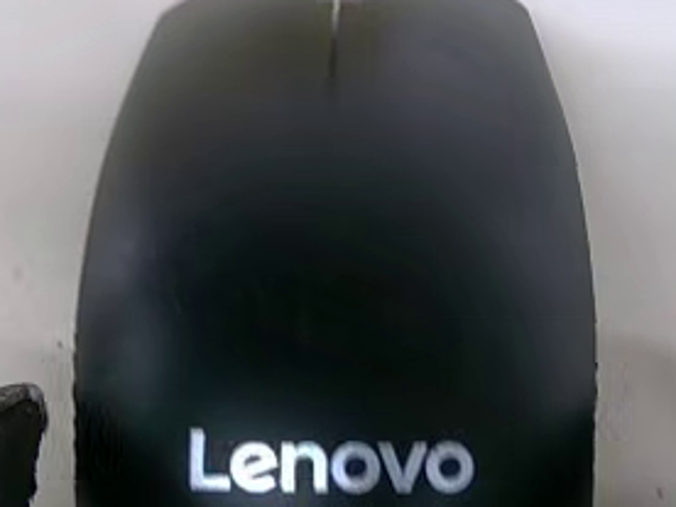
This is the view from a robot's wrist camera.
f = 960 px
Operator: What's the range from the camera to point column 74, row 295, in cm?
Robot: 12.0 cm.
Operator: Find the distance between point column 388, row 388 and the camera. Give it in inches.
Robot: I'd say 3.5 in.
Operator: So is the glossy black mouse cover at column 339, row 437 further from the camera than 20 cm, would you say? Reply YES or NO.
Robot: NO.
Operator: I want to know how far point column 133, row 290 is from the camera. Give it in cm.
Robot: That's 9.9 cm.
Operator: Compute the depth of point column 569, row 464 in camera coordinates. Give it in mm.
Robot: Approximately 93 mm.
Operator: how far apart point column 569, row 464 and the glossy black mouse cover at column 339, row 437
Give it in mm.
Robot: Approximately 23 mm.
